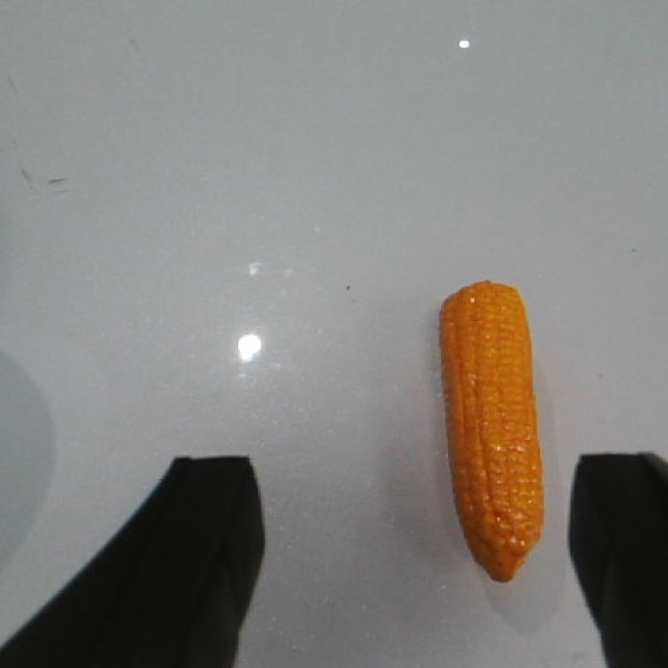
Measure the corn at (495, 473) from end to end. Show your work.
Physical size ≈ 13.4 cm
Endpoints: (480, 283), (505, 582)
Size in pixels = √((505 − 480)² + (582 − 283)²) = 300 px
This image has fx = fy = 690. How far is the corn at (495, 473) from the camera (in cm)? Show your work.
Distance = focal length × physical size / size in pixels = 690 × 13.4 / 300 = 30.8 cm
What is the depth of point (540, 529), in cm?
28.9
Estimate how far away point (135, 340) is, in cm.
37.1
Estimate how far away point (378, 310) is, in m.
0.38
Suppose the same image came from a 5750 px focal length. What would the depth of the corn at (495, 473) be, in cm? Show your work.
Distance = focal length × physical size / size in pixels = 5750 × 13.4 / 300 = 256.8 cm
